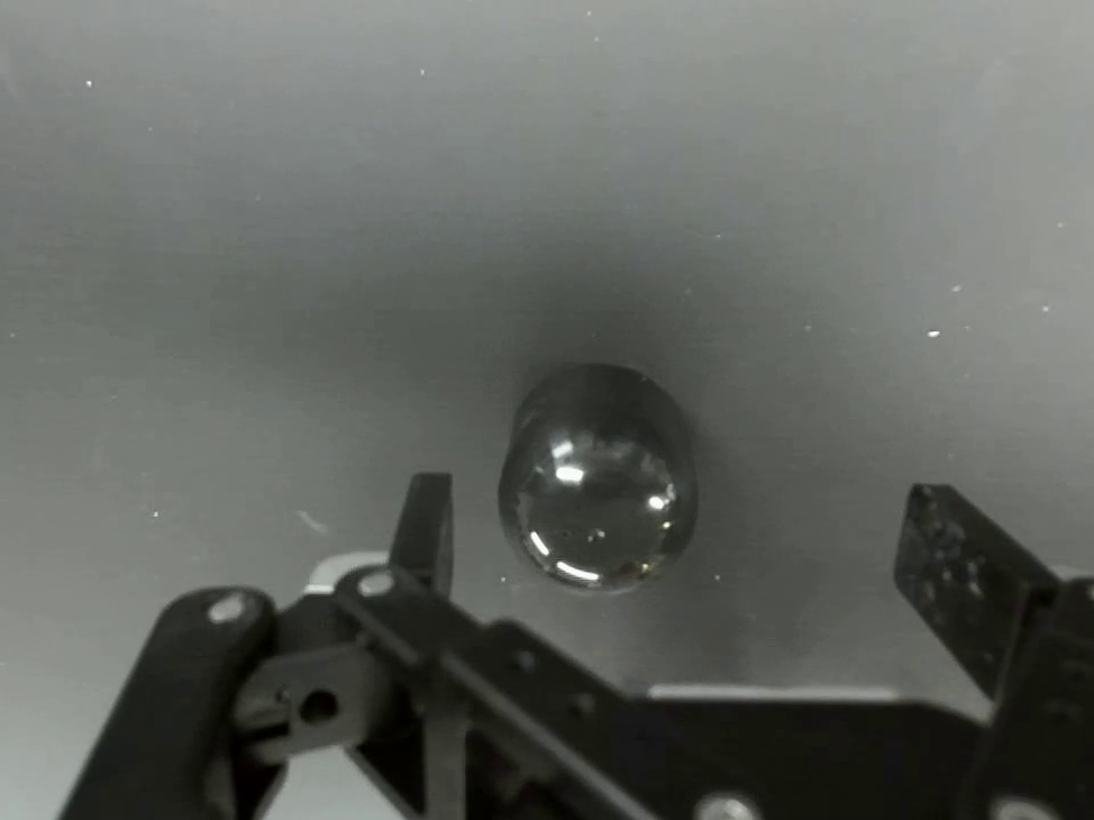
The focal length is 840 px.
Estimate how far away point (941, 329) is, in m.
0.23
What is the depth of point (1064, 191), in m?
0.21
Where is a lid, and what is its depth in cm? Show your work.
Position in the image: (598, 491)
Opposite edges: (501, 477), (694, 477)
Size in pixels = 694 − 501 = 193 px
Actual size ≈ 4.8 cm
Depth = focal length × actual size ÷ size in pixels = 840 × 4.8 ÷ 193 = 20.9 cm
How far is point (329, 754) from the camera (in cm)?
30.7
